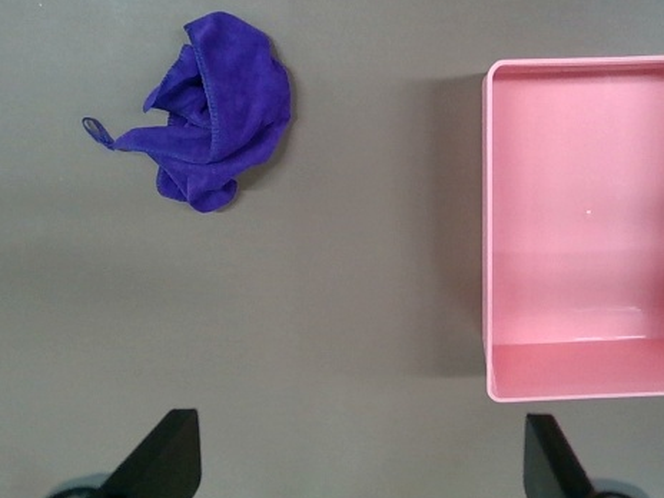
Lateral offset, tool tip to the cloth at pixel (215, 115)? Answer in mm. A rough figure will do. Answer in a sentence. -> Measured left/right from the fingertips, the cloth at pixel (215, 115) sits 160 millimeters to the left.
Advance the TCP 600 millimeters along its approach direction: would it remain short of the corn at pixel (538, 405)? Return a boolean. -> I can't find the corn in this picture.
